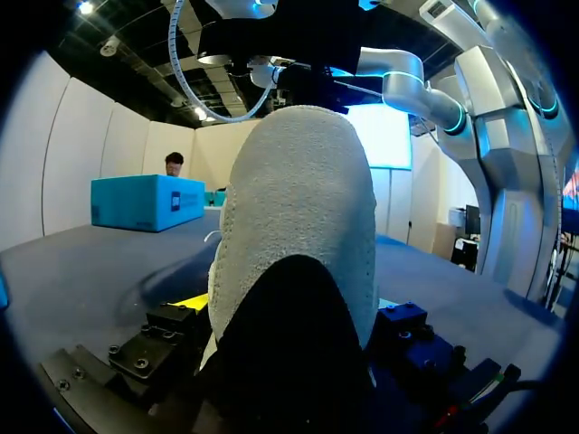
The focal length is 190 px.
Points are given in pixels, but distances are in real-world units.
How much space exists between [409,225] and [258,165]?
2.55 metres

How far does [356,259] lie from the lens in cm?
8.1

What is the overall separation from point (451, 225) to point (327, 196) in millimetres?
3096

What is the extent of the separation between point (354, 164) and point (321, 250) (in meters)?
0.04

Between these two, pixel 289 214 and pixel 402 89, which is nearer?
pixel 289 214

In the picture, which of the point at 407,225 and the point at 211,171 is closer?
the point at 407,225

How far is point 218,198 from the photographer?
6.076 ft

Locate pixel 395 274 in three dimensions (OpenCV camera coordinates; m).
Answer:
(0.161, 0.079, 0.245)

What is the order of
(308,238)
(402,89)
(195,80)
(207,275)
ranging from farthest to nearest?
1. (195,80)
2. (402,89)
3. (207,275)
4. (308,238)

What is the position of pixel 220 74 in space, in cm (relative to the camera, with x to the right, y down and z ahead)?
(-143.1, -311.0, 297.4)

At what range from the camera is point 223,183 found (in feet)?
8.13

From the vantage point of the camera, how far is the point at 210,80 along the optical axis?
10.178 ft

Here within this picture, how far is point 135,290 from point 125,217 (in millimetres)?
364

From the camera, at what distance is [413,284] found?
20.8cm

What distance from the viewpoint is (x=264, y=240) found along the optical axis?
79 mm

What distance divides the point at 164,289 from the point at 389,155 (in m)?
1.77

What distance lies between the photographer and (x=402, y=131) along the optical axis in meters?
1.36

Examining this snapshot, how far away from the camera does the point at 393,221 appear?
222.5 cm

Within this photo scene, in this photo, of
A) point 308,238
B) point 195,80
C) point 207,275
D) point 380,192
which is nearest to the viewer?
point 308,238

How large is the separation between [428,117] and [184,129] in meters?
3.03

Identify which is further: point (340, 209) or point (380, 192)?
point (380, 192)

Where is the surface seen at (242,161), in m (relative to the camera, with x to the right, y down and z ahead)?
(-0.022, -0.029, 0.088)

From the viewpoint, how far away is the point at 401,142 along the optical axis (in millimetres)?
1375
